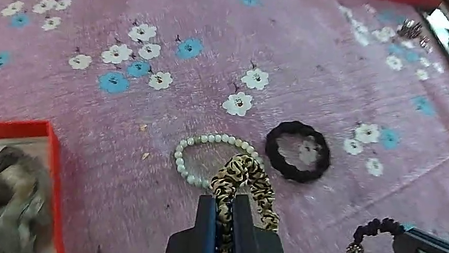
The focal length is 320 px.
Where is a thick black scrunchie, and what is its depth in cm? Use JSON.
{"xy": [294, 128], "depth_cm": 26.7}
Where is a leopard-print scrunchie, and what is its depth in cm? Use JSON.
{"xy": [242, 169], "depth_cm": 13.9}
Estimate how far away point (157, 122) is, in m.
0.253
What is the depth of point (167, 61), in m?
0.286
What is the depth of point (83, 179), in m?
0.217
